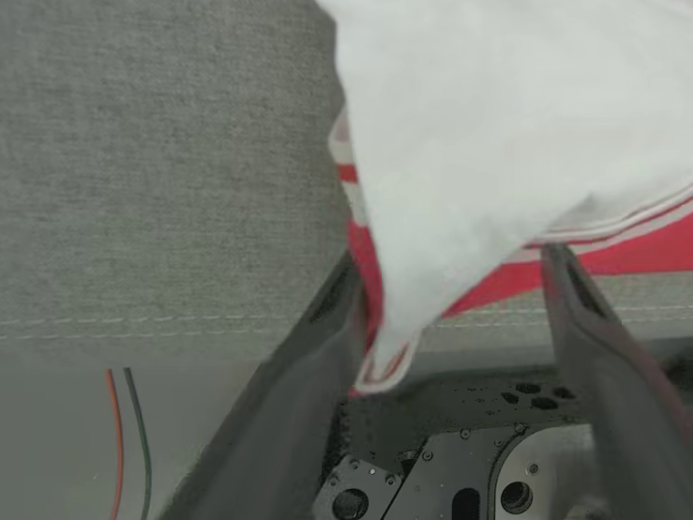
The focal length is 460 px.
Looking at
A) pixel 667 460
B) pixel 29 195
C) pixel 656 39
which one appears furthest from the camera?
pixel 29 195

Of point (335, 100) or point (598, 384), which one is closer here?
point (598, 384)

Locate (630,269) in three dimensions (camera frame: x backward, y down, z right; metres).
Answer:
(-0.129, 0.004, 0.088)

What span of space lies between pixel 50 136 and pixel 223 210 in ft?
0.14

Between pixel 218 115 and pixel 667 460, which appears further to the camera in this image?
pixel 218 115

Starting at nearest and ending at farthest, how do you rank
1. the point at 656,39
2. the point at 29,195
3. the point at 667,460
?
the point at 667,460
the point at 656,39
the point at 29,195

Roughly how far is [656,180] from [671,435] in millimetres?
79

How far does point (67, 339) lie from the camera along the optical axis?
13.6cm

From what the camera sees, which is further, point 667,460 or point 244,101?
point 244,101

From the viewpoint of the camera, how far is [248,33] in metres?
0.11

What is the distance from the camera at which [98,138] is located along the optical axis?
120 millimetres

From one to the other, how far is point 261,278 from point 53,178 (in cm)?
5.4

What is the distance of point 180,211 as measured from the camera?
0.13 meters

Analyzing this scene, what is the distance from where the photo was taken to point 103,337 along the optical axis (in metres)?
0.14

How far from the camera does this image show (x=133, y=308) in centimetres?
13.4

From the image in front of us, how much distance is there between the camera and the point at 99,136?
0.12 m

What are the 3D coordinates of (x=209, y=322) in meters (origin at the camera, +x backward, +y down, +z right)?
(-0.136, 0.017, -0.036)

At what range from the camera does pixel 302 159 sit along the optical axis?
123 mm

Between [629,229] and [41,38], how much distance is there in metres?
0.16

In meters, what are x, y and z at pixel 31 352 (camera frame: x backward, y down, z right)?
(-0.136, 0.024, -0.081)

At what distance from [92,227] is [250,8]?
67 millimetres

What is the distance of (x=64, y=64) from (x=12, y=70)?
0.037 ft

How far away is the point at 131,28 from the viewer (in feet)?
0.37
